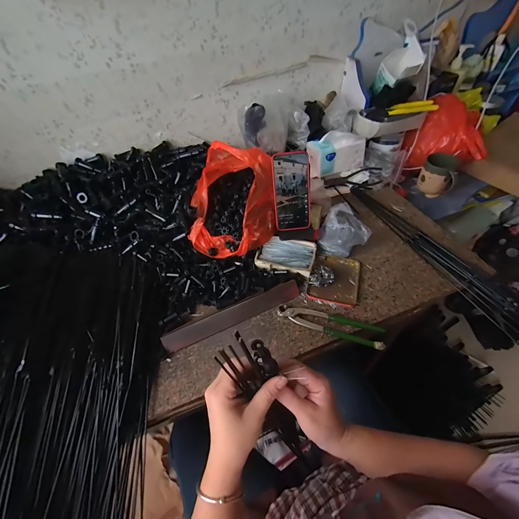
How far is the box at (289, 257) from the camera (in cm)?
59.0
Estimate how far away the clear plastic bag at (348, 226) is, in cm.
61.0
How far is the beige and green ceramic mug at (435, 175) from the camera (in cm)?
75.3
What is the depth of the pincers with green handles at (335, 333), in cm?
49.6
